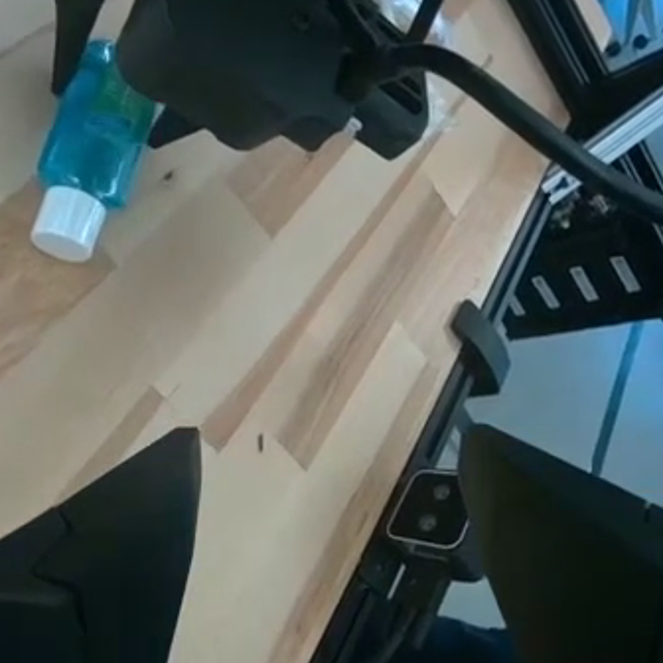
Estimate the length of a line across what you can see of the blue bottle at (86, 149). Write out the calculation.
True size ≈ 3.4 cm
Edge pixels: (48, 136), (136, 167)
Size in the image = √((136 − 48)² + (167 − 136)²) = 93 px
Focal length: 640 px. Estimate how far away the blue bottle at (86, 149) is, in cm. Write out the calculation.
Depth = focal length × true size ÷ size in the image = 640 × 3.4 ÷ 93 = 23.4 cm
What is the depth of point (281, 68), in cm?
16.2
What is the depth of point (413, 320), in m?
0.38
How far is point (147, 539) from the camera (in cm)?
7.4
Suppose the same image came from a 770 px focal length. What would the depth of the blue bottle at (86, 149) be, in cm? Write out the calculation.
Depth = focal length × true size ÷ size in the image = 770 × 3.4 ÷ 93 = 28.2 cm
